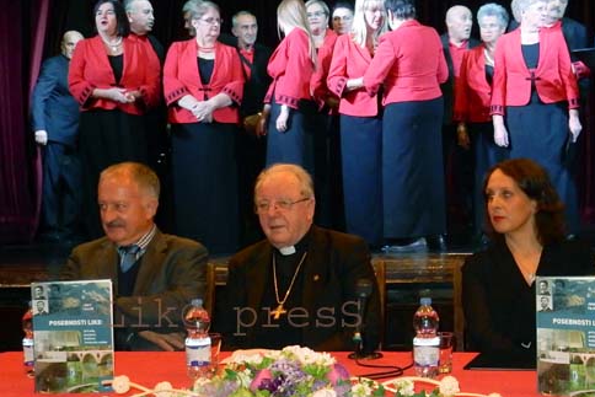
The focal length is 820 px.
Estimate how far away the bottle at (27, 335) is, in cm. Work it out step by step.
Edge pixels: (29, 305), (31, 374)
Actual size across the view ≈ 19.5 cm
Size in pixels = √((31 - 29)² + (374 - 305)²) = 69 px
Depth = focal length · actual size / size in pixels = 820 · 19.5 / 69 = 231.7 cm
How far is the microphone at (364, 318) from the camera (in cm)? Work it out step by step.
Edge pixels: (364, 278), (364, 359)
Actual size across the view ≈ 24.3 cm
Size in pixels = 359 - 278 = 81 px
Depth = focal length · actual size / size in pixels = 820 · 24.3 / 81 = 246.0 cm
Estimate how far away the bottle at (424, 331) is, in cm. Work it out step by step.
Edge pixels: (427, 295), (425, 377)
Actual size across the view ≈ 20.4 cm
Size in pixels = √((427 - 425)² + (377 - 295)²) = 82 px
Depth = focal length · actual size / size in pixels = 820 · 20.4 / 82 = 204.0 cm
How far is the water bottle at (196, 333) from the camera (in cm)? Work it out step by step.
Edge pixels: (198, 298), (198, 378)
Actual size across the view ≈ 21.3 cm
Size in pixels = 378 - 298 = 80 px
Depth = focal length · actual size / size in pixels = 820 · 21.3 / 80 = 218.3 cm
